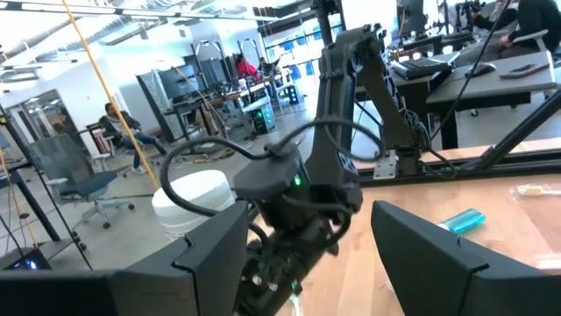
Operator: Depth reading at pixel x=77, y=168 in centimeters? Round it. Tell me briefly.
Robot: About 312 cm.
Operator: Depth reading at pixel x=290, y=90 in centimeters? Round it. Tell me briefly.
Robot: About 512 cm.
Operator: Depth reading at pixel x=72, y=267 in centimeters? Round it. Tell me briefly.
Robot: About 238 cm.
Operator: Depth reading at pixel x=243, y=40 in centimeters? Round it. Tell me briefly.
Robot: About 509 cm.
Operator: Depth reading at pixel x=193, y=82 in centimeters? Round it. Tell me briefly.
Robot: About 446 cm.
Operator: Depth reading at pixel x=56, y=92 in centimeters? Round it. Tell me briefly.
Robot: About 483 cm.
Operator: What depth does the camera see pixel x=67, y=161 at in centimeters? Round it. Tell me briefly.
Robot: Maybe 306 cm.
